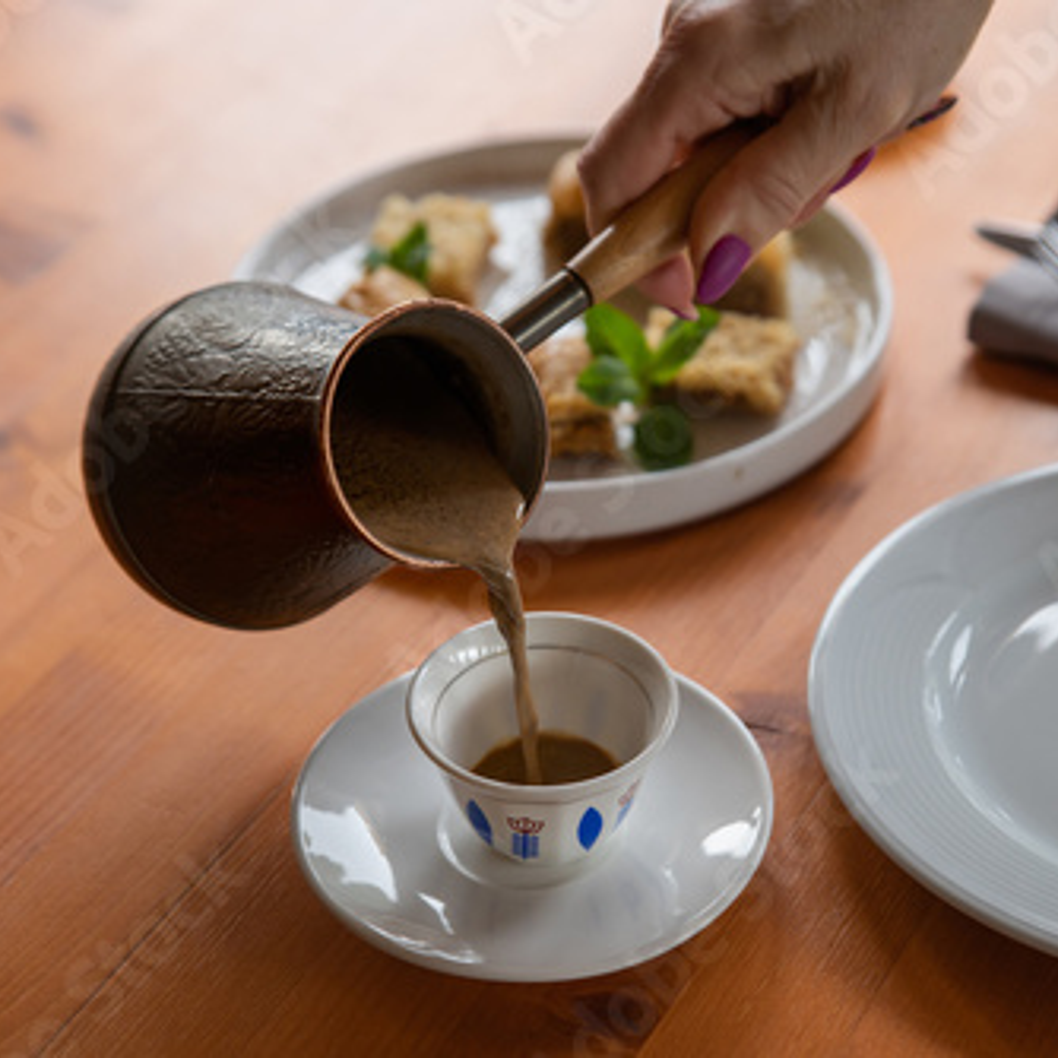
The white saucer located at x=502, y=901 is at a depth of 58.2 cm.
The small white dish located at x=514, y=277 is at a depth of 82.9 cm.
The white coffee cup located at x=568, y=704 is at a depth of 61.2 cm.
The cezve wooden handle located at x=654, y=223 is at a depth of 64.2 cm.
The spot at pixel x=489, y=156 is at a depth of 86.9 cm.
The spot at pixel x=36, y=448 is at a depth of 76.1 cm.
